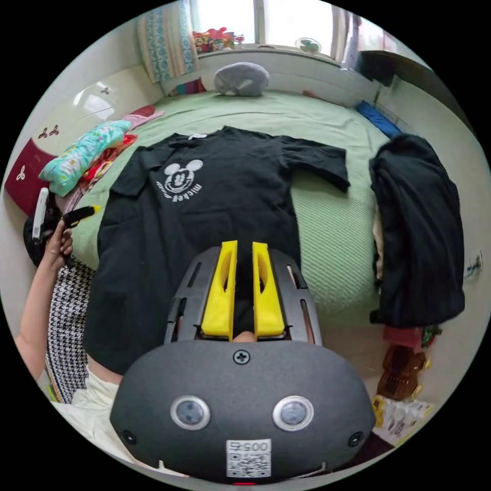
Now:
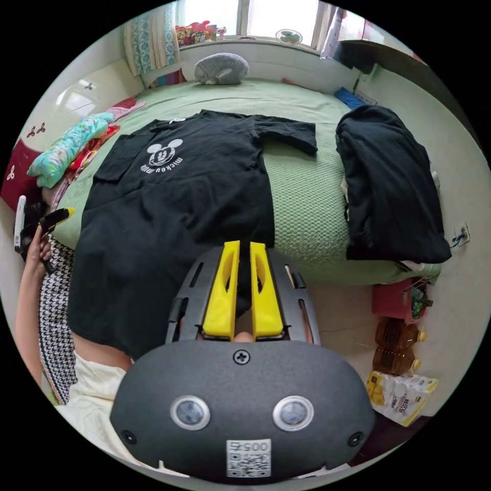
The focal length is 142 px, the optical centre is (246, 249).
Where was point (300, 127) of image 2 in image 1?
[330, 153]
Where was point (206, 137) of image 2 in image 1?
[228, 161]
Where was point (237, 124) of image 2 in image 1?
[262, 146]
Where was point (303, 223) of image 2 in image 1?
[330, 277]
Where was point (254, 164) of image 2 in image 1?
[282, 202]
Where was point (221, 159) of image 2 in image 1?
[245, 192]
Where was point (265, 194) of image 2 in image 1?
[293, 242]
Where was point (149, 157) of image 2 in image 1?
[166, 179]
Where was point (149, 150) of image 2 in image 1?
[166, 171]
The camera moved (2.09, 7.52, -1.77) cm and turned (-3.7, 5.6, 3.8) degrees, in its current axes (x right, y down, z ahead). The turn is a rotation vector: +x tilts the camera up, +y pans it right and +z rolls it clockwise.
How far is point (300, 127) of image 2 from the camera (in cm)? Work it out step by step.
Match in image 1: (330, 153)
Lens distortion: too large to triangulate
Depth ≈ 34.4 cm
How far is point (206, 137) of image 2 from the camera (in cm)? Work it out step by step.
Match in image 1: (228, 161)
Lens distortion: too large to triangulate
Depth ≈ 33.1 cm
